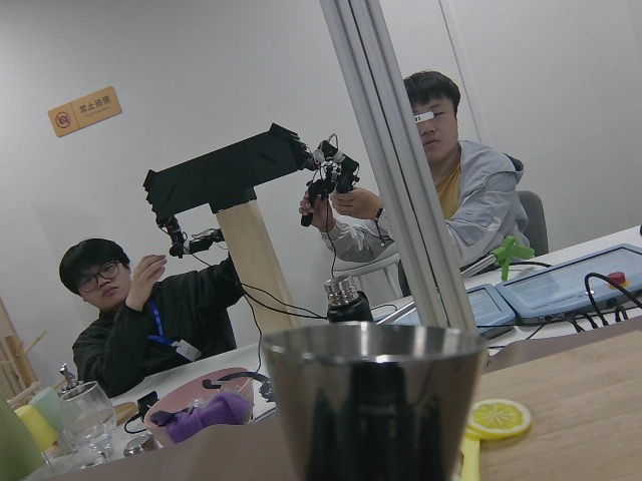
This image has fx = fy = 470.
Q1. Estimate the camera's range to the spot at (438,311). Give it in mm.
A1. 560 mm

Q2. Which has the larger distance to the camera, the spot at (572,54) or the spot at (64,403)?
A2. the spot at (572,54)

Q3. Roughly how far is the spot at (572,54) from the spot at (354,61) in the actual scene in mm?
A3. 2206 mm

